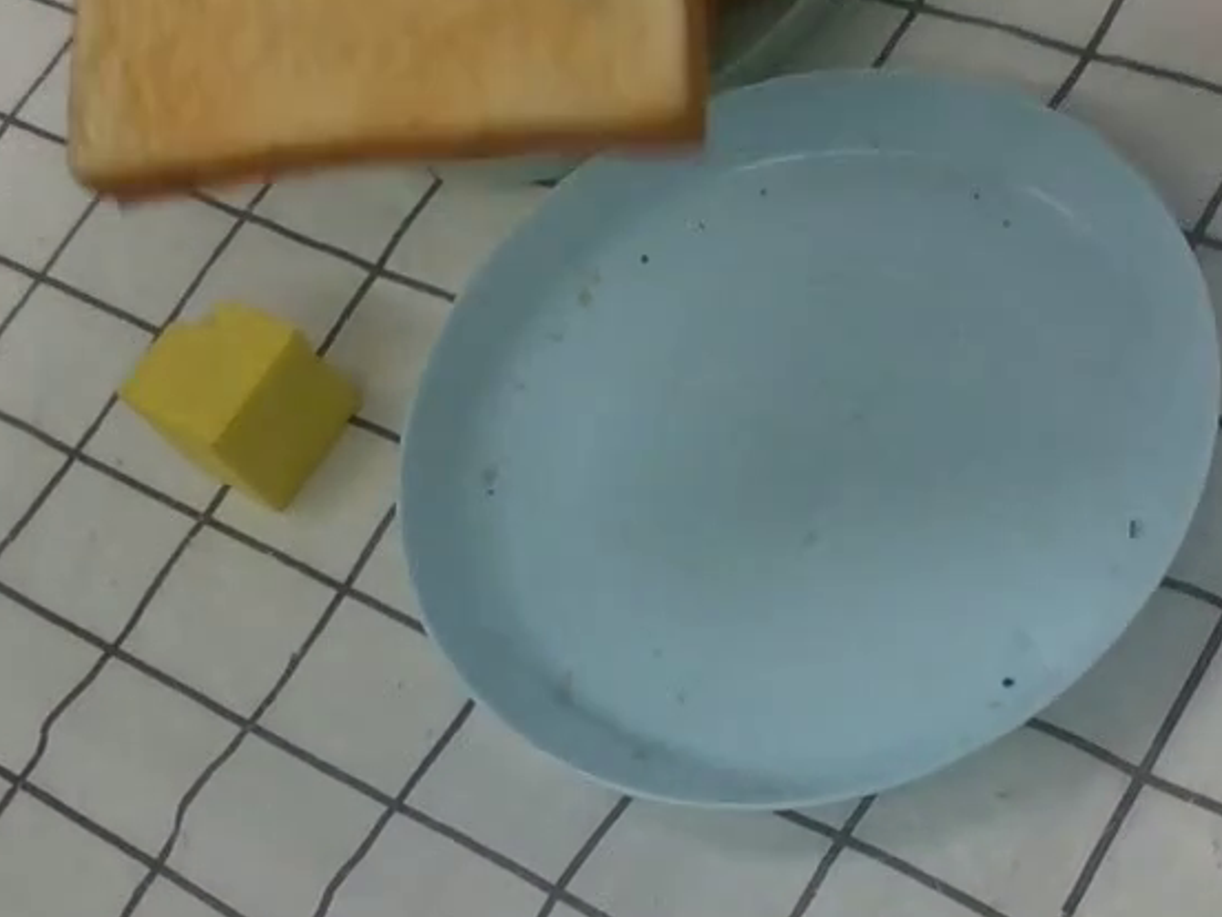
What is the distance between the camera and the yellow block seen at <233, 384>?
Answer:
0.483 meters.
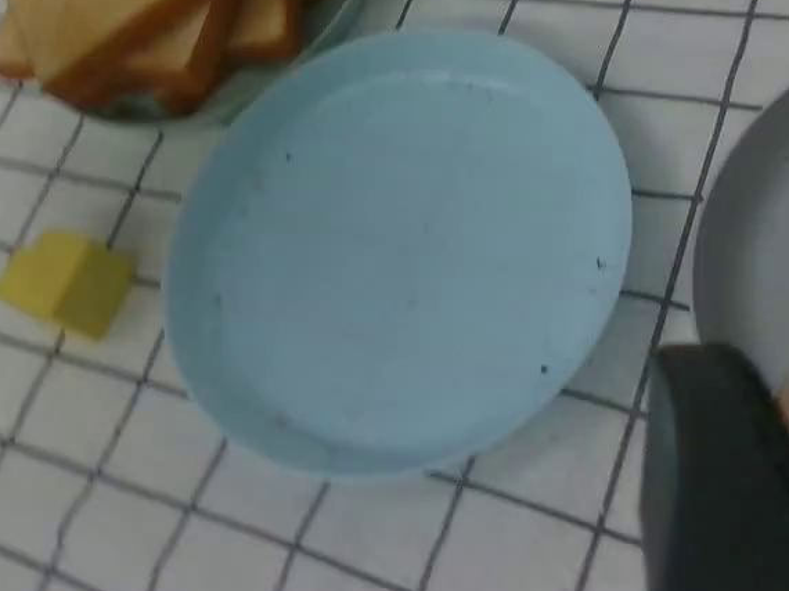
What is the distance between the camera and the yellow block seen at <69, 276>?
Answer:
0.503 meters.
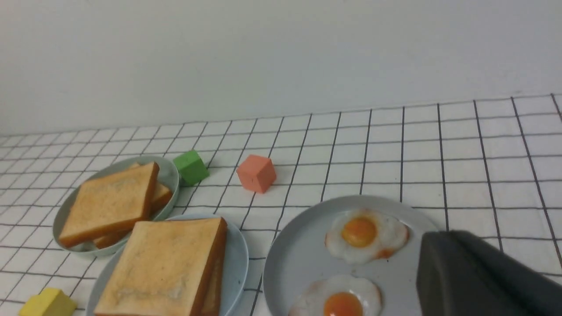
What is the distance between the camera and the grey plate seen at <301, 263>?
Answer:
0.434 meters.
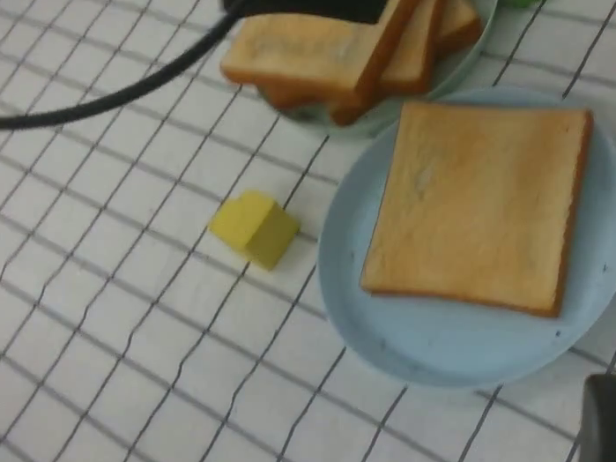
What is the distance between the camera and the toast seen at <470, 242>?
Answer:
0.447 meters.
